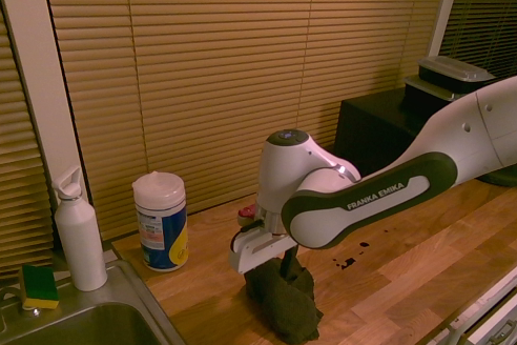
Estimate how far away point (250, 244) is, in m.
0.744
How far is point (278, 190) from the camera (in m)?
0.703
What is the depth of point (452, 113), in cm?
55.6
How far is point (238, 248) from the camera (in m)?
0.748
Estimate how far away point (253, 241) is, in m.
0.747
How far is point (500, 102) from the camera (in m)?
0.514
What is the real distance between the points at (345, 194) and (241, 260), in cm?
25.7
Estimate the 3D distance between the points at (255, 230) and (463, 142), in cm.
37.6
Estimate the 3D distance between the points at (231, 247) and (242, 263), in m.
0.034
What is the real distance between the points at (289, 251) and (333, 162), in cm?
25.5
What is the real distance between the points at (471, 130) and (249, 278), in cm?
48.8
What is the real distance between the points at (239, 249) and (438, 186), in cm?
35.8
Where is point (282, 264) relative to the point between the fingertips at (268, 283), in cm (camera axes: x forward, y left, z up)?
1.0, -2.9, 3.9
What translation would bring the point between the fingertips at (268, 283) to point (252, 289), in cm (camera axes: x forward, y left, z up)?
-4.3, 3.1, -0.5
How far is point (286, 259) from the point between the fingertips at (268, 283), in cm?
6.5
